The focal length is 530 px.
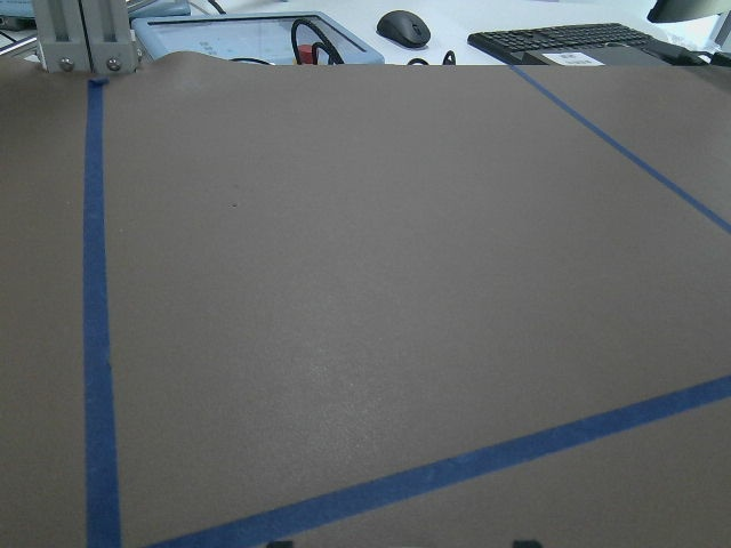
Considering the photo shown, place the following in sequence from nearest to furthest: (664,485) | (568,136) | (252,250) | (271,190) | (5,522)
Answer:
(5,522) → (664,485) → (252,250) → (271,190) → (568,136)

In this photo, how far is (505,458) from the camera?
0.205 meters

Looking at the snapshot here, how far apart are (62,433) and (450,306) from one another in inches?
6.80

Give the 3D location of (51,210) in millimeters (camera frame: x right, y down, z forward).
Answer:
(-165, -35, 279)

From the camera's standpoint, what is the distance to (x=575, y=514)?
0.191 m

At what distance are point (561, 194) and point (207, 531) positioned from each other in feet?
0.980

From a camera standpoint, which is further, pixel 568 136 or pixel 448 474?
pixel 568 136

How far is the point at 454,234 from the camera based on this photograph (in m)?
0.309

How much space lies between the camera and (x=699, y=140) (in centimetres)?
46.4

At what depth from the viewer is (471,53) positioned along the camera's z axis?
0.798 m

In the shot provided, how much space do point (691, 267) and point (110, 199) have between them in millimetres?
338

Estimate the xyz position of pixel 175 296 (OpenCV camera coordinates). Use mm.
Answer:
(-88, 9, 244)

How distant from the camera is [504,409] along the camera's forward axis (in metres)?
0.221

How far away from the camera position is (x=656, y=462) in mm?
211

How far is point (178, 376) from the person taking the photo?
0.212 meters

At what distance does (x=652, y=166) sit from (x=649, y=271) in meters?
0.148

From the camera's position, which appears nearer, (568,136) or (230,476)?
(230,476)

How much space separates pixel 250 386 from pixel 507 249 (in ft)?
0.553

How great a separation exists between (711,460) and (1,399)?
278 millimetres

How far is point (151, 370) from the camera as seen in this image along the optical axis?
8.36 inches

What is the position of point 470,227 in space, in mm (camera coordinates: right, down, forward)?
(62, -29, 317)

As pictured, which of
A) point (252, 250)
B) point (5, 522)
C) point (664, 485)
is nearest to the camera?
point (5, 522)

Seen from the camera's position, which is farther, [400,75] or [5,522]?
[400,75]
